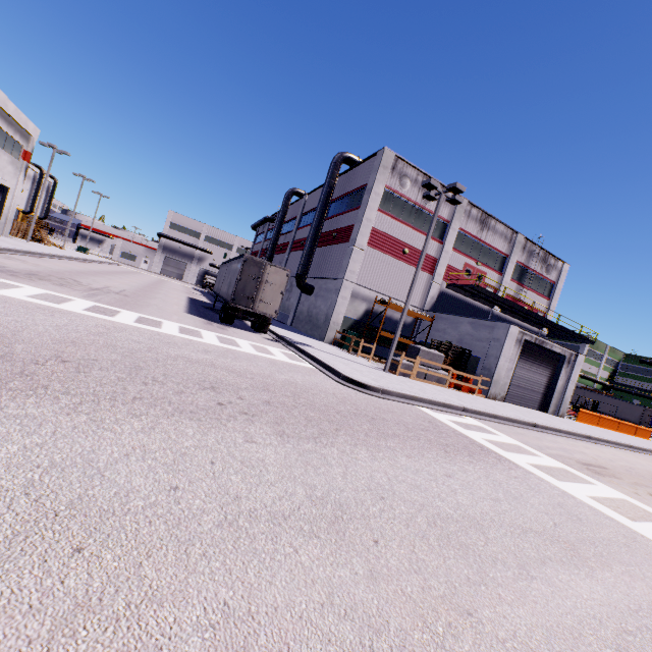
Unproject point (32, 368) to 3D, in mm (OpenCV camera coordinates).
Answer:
(-4339, 624, 4812)

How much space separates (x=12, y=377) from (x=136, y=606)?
3.98m

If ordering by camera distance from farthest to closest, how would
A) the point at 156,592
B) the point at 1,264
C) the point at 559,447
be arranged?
the point at 1,264
the point at 559,447
the point at 156,592

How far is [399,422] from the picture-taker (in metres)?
8.55

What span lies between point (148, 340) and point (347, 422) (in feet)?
18.9

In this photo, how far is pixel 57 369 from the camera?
5.06 m

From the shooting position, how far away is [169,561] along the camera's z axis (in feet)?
7.70

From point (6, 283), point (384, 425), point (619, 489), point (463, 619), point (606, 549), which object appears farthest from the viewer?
point (6, 283)

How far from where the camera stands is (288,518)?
325 centimetres

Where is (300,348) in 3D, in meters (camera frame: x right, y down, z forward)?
(-1.27, 1.12, 15.92)

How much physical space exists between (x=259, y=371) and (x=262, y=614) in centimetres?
730

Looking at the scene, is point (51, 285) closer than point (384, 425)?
No

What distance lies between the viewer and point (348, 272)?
24031 millimetres

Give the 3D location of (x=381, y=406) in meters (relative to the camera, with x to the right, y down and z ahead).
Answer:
(1.65, 2.41, 9.70)

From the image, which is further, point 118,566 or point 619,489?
point 619,489

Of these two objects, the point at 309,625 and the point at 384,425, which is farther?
the point at 384,425

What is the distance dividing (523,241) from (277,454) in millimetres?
34775

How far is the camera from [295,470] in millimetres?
4266

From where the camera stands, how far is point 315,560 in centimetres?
280

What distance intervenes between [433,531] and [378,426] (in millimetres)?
3691

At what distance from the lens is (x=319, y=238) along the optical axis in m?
31.1

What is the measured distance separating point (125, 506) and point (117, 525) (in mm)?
220

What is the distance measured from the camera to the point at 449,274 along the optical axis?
28297 millimetres
